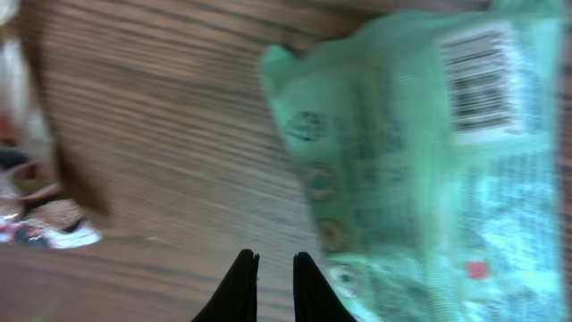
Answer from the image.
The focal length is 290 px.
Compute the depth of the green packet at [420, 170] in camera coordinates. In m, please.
The green packet at [420, 170] sits about 0.083 m away.
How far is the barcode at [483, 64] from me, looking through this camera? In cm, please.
Its depth is about 7.2 cm.
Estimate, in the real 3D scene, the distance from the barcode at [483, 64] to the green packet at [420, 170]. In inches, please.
approx 1.2 in
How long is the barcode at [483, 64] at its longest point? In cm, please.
I'd put the barcode at [483, 64] at 2.8 cm.
